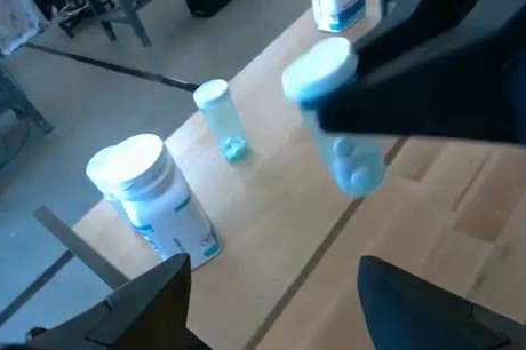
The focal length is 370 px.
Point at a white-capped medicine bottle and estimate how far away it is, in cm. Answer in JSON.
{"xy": [212, 96], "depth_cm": 26.5}
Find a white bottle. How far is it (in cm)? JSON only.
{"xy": [152, 192], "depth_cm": 19.5}
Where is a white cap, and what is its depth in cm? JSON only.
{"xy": [326, 66], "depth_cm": 10.7}
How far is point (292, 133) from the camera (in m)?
0.305
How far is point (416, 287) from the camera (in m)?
0.083
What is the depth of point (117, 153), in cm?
20.9
